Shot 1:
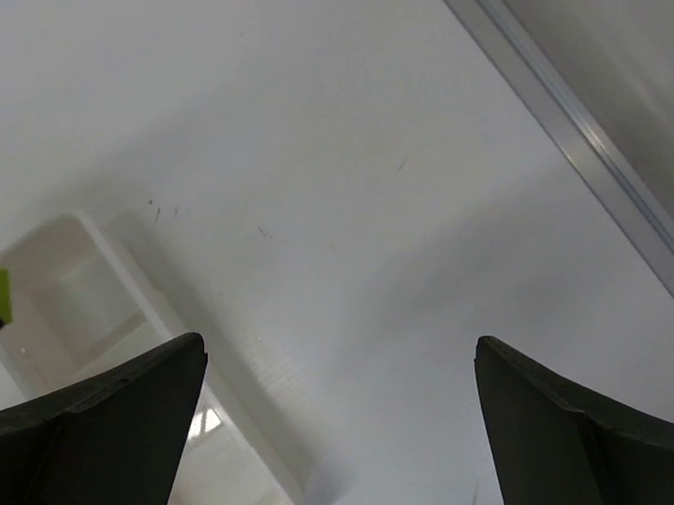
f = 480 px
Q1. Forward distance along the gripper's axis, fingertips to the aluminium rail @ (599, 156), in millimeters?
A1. ~267 millimeters

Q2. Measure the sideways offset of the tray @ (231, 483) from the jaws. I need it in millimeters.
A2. left: 87 millimeters

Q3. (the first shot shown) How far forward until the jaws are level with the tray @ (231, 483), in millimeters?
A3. ~32 millimeters

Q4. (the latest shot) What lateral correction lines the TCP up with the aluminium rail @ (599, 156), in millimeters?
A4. right: 214 millimeters

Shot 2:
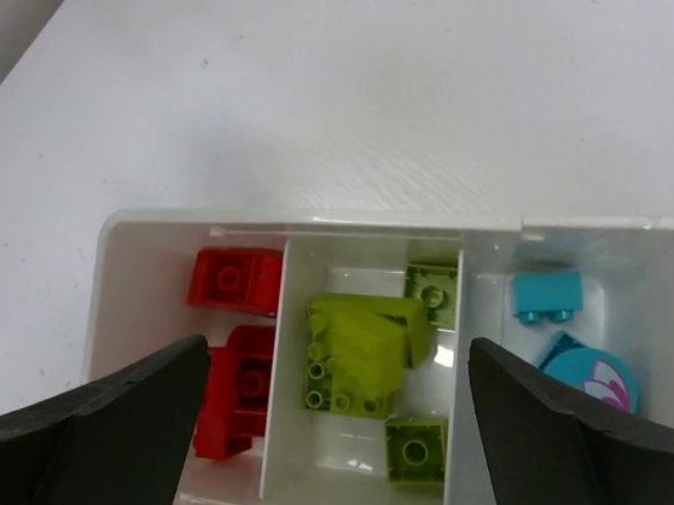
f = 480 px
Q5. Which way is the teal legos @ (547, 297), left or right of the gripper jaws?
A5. right

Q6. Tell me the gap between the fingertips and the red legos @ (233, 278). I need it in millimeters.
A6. ~137 millimeters

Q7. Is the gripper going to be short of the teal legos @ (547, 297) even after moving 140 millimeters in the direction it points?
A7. no

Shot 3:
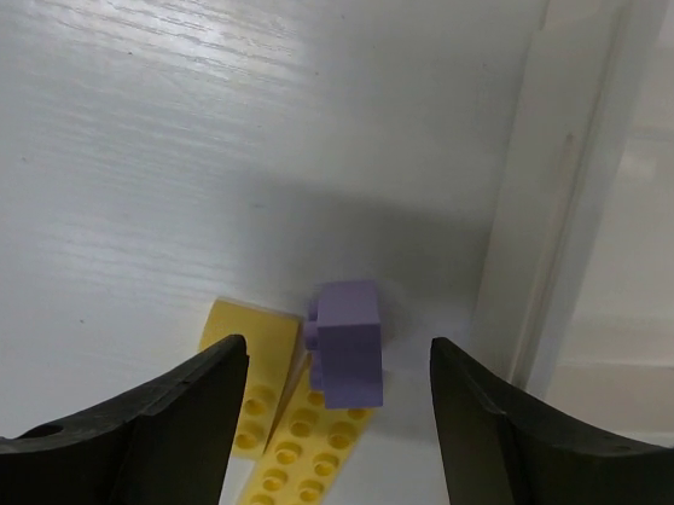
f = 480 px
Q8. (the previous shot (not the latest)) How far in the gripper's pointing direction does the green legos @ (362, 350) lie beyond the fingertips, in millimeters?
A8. ~44 millimeters

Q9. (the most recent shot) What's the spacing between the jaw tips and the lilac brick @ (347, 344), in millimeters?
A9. ~7 millimeters

